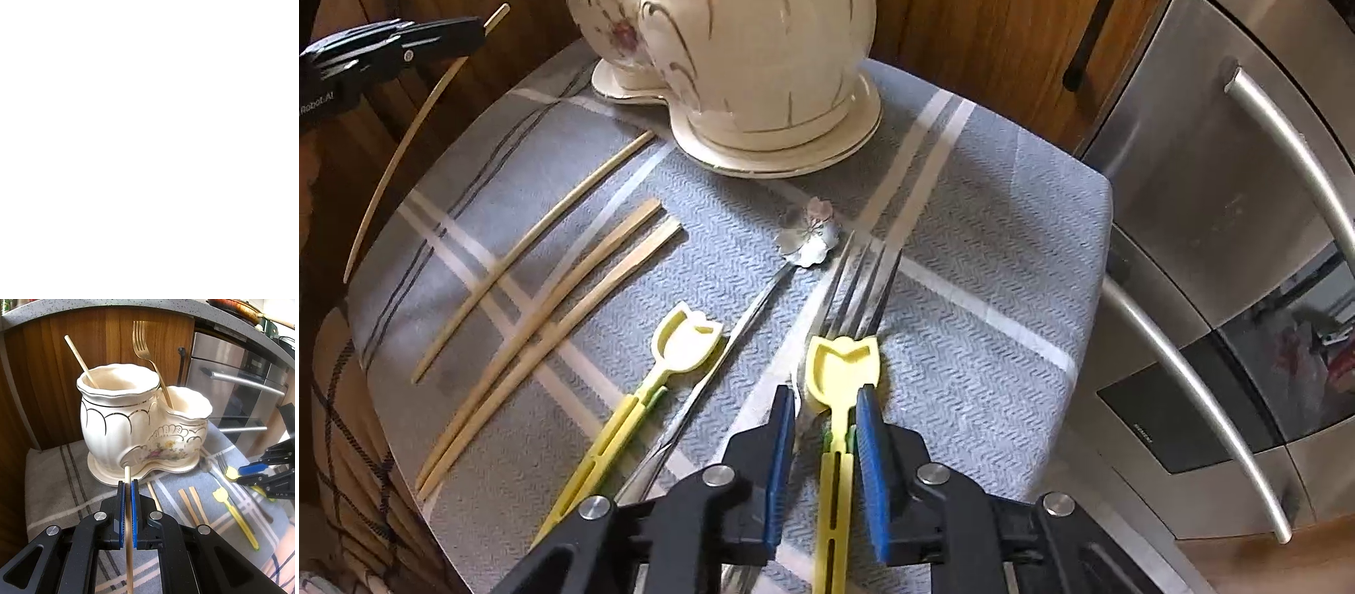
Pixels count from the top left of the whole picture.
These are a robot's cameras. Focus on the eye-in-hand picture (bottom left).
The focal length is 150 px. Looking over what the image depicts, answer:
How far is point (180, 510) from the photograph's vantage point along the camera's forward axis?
211mm

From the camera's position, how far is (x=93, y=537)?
59 mm

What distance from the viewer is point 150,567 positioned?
0.490ft

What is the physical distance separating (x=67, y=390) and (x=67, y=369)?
5.7cm

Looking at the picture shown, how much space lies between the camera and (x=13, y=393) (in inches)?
10.64

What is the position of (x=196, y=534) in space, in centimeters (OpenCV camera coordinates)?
(2.5, 4.3, 6.5)

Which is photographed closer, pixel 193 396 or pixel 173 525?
pixel 173 525

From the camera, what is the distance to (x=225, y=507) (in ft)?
0.71

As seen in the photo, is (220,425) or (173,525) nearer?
(173,525)

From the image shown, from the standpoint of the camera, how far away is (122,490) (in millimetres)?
104

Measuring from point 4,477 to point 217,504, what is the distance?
42.6cm

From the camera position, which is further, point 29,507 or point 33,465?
point 33,465

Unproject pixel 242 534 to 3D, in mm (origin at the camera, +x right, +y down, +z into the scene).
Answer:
(158, 136, 183)

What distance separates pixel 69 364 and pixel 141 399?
0.906ft

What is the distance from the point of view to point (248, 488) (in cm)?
24.7

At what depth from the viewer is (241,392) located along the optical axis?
1.585ft

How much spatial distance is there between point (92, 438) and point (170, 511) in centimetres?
14.7
